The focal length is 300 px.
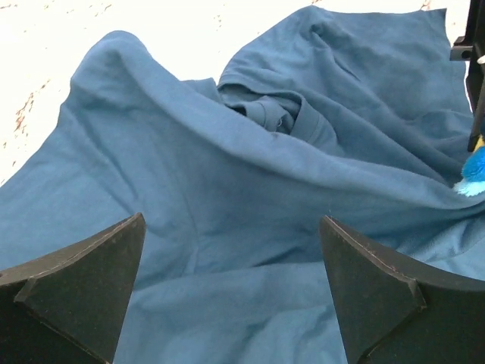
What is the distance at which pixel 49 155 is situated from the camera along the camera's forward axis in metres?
0.24

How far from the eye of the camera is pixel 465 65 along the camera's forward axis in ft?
1.26

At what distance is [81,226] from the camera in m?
0.24

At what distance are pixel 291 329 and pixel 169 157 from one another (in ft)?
0.63

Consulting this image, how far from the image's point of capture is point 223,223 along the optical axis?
0.27m

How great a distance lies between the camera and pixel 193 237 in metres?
0.26

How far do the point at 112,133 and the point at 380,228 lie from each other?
0.848 feet

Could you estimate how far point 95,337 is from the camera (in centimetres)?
10.0

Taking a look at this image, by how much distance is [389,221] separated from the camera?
0.900ft

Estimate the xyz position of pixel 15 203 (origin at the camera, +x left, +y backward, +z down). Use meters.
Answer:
(0.181, -0.232, 0.013)

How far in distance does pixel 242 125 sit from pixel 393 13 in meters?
0.29

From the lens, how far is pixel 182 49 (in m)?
0.30

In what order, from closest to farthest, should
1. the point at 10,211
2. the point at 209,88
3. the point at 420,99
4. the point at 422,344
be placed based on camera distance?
1. the point at 422,344
2. the point at 10,211
3. the point at 209,88
4. the point at 420,99

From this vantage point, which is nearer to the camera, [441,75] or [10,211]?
[10,211]

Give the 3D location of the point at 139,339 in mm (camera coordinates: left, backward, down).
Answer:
(85, -238, 125)

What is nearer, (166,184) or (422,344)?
(422,344)

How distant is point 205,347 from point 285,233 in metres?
0.12

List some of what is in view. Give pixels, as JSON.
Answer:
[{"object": "brooch", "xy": [473, 170]}]
